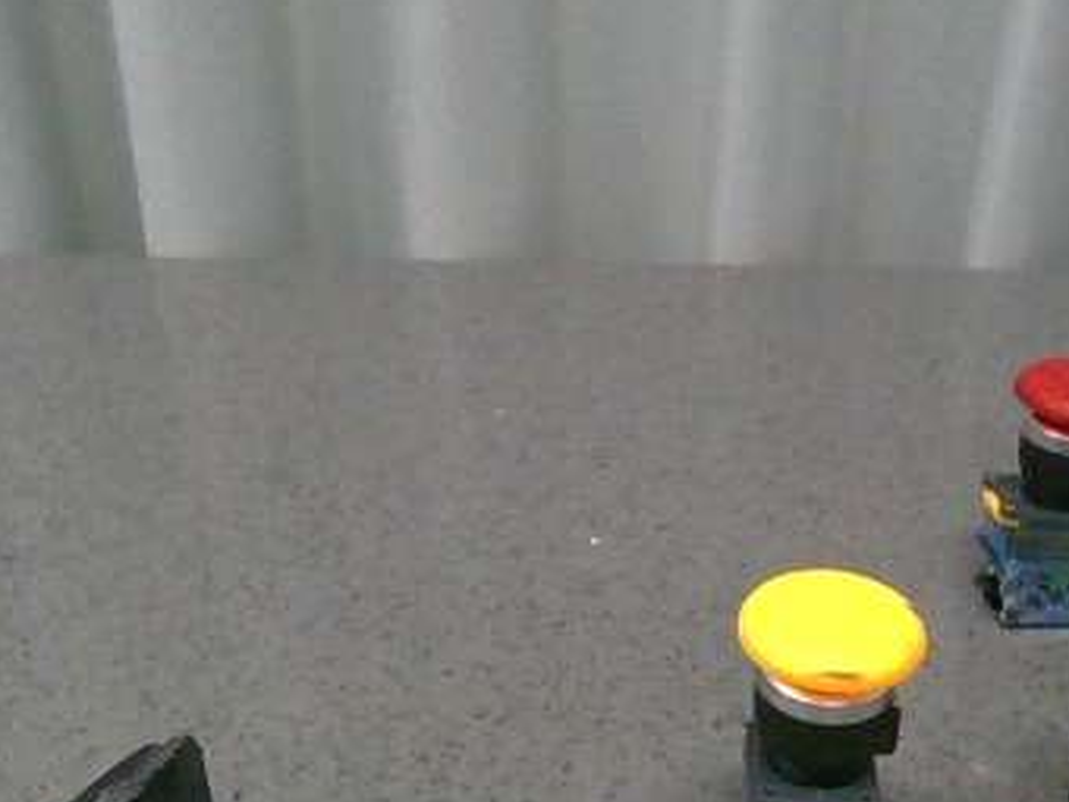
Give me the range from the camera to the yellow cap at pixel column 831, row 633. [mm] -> 254
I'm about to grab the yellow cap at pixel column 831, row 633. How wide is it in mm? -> 37
